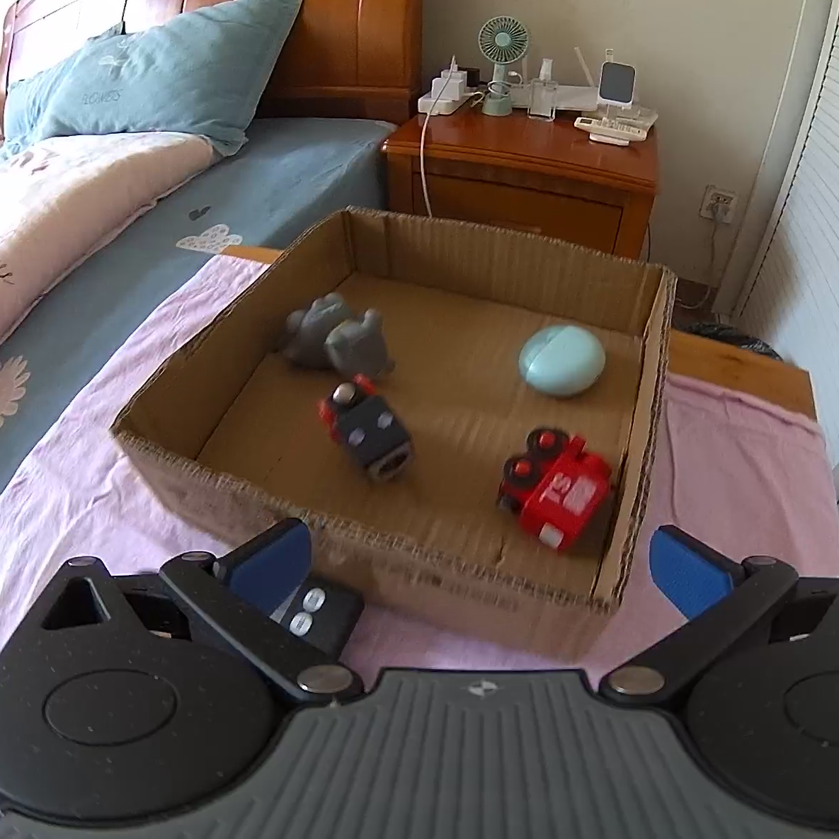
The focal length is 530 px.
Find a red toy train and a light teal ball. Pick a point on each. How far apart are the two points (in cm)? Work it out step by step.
Red toy train: pixel (556, 486), depth ≈ 24.8 cm
Light teal ball: pixel (564, 357), depth ≈ 32.2 cm
Offset in the image plane ≈ 6.9 cm
Depth offset = 32.2 − 24.8 = 7.4 cm
Straight-line distance = √(offset in the image plane² + depth offset²) = √(6.9² + 7.4²) = 10.1 cm
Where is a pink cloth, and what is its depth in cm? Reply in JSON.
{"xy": [741, 469], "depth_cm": 31.4}
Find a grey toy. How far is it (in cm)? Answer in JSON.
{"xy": [356, 345], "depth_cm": 29.8}
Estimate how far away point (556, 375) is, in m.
0.319
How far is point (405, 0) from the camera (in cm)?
79.0
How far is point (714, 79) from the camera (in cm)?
91.0
